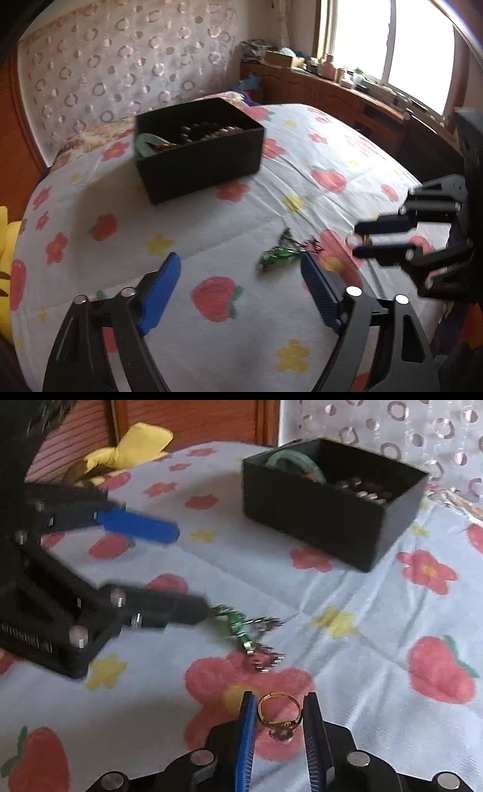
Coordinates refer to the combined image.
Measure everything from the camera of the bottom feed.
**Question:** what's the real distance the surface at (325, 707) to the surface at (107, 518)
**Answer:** 17.4 centimeters

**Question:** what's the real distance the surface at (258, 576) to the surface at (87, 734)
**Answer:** 14.6 centimeters

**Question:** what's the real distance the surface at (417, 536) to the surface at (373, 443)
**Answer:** 194.9 centimeters

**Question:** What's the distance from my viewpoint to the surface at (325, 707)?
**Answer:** 13.1 centimeters

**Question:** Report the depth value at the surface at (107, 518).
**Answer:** 17.7 centimeters

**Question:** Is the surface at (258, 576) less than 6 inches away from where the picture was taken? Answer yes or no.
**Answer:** no

